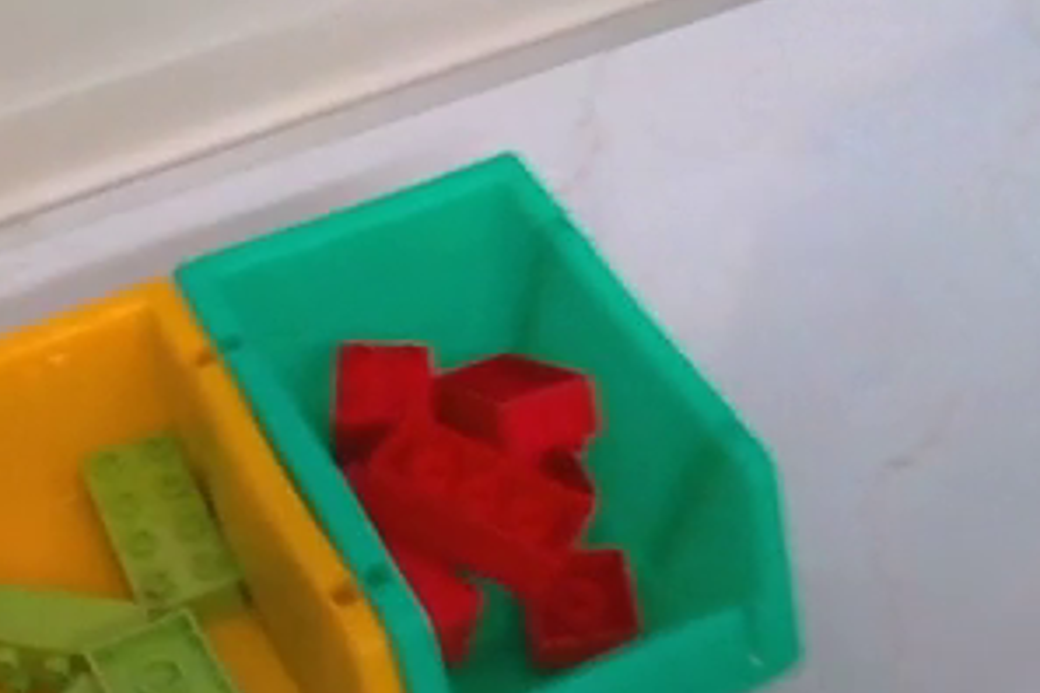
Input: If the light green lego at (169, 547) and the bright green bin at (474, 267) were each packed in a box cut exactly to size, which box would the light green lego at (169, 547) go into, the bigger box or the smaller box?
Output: the smaller box
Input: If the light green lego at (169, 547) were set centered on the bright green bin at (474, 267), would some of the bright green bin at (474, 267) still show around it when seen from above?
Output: yes
